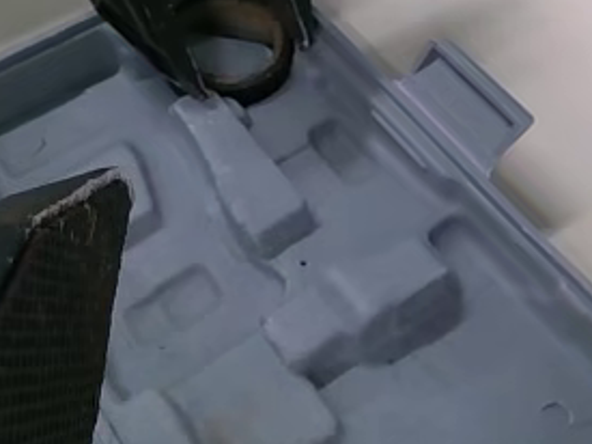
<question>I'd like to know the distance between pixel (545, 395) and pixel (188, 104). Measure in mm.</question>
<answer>132 millimetres.</answer>
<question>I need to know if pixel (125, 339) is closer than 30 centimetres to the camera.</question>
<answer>Yes.</answer>
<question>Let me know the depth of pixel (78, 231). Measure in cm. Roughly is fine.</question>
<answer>9 centimetres.</answer>
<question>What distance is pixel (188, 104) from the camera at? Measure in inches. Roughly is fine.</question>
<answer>10 inches.</answer>
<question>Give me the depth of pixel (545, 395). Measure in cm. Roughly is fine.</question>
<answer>21 centimetres.</answer>
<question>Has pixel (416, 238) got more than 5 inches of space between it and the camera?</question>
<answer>Yes.</answer>
